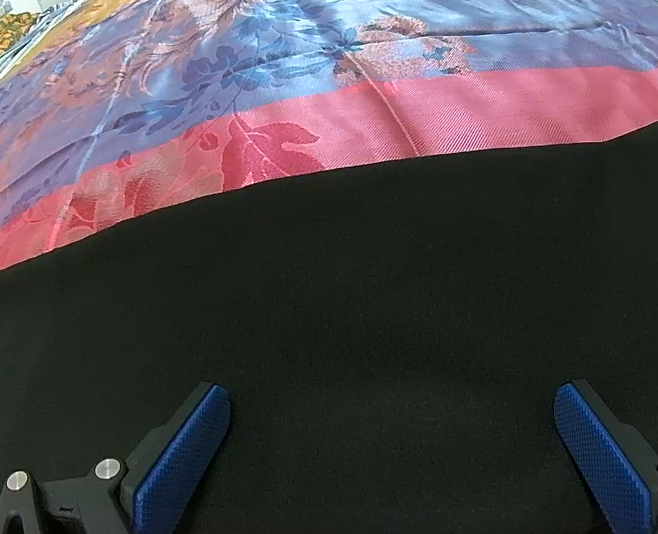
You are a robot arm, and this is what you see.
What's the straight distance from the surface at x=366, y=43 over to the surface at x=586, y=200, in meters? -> roughly 0.174m
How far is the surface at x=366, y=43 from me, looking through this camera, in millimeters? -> The surface at x=366, y=43 sits about 217mm away.
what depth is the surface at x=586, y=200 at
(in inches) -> Approximately 4.4in.
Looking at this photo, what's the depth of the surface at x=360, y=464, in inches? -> About 3.4in from the camera.
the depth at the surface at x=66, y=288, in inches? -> Depth: 5.8in.
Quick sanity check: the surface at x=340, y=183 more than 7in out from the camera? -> no
